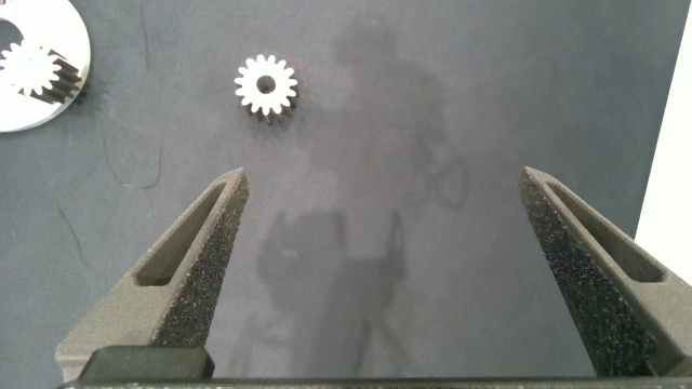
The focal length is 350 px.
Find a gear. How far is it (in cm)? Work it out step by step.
Location: (267, 84)
Opposite edges: (263, 55), (269, 124)
Apparent size = √((269 - 263)² + (124 - 55)²) = 69 px
Actual size ≈ 5.6 cm
Distance = focal length × actual size / apparent size = 350 × 5.6 / 69 = 28.4 cm
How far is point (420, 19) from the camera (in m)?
0.335
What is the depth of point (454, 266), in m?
0.332
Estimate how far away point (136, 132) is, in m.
0.303
